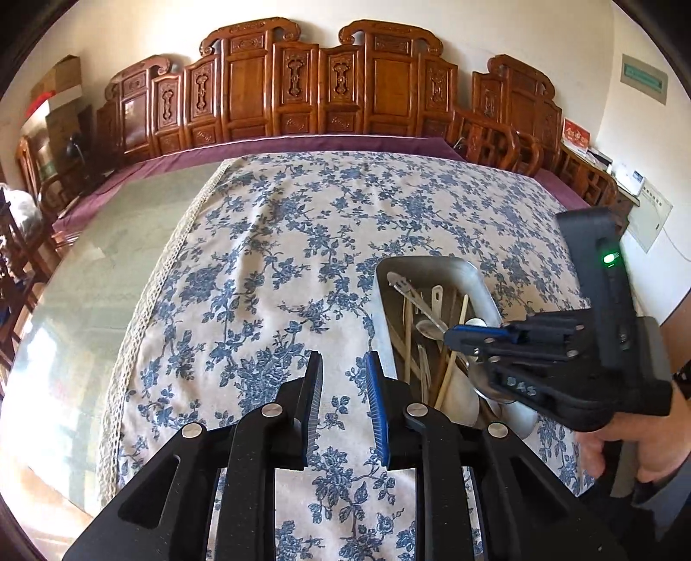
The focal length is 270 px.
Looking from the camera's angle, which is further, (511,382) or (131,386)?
(131,386)

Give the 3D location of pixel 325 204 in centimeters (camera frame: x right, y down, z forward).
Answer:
(-3.4, -15.5, 44.5)

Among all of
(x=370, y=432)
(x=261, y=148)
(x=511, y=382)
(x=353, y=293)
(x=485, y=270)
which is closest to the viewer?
(x=511, y=382)

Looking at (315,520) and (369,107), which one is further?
(369,107)

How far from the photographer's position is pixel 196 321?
276mm

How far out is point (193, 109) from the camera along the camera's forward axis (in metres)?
0.958

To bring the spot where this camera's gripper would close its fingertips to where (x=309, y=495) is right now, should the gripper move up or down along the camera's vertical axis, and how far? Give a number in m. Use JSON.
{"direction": "down", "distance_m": 0.132}

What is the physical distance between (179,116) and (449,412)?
63.34 inches

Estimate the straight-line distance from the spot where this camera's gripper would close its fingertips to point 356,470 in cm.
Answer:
12.9

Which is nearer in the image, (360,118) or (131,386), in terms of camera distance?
(131,386)

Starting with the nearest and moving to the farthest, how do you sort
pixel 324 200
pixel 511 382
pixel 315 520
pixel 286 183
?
pixel 511 382
pixel 315 520
pixel 324 200
pixel 286 183

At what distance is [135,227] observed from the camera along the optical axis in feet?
1.343

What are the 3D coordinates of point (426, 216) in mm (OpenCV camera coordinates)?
(142, -135, 439)

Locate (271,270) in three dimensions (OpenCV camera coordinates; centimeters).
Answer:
(-9.6, -3.0, 33.6)

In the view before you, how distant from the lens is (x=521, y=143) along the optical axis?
75.3 cm

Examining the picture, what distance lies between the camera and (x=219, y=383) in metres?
0.232

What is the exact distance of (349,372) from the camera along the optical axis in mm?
251

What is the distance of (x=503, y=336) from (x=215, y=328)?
0.282 metres

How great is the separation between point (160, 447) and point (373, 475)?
0.671 ft

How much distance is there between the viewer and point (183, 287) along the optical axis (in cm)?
30.9

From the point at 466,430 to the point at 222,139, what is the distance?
57.85 inches

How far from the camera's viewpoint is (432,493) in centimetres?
4.5

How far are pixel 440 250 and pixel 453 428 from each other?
1.142 feet

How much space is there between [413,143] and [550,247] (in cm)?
89.1

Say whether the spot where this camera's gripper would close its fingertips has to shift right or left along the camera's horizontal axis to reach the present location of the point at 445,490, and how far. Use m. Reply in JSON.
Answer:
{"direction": "right", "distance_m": 0.024}

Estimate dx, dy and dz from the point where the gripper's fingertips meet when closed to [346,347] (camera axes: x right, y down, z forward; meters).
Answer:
(0.001, 0.020, 0.139)

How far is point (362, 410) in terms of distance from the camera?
0.226m
